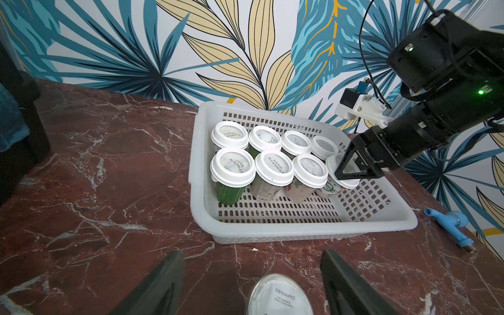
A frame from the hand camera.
(1) To center the gripper on the pale perforated basket seen at x=300, y=228, go left or right? Tell me briefly.
Solution: Hmm, right.
(2) How much further along its pointing direction must the tool tip go to reach the level of the pale perforated basket seen at x=300, y=228? Use centimetres. Tell me briefly.
Solution: Close to 8.4 cm.
